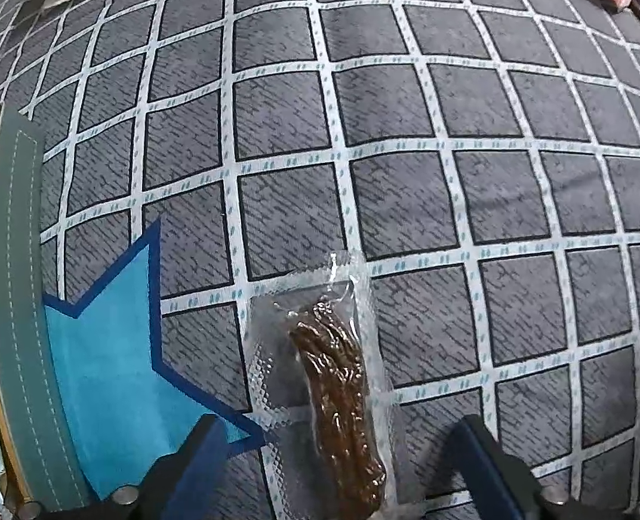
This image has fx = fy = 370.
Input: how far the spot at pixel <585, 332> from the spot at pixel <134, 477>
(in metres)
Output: 0.342 metres
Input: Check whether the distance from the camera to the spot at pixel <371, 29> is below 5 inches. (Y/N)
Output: N
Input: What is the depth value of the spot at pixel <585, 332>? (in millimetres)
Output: 213 millimetres
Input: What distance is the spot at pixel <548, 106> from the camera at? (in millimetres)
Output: 246 millimetres
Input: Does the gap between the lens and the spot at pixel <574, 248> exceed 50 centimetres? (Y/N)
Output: N
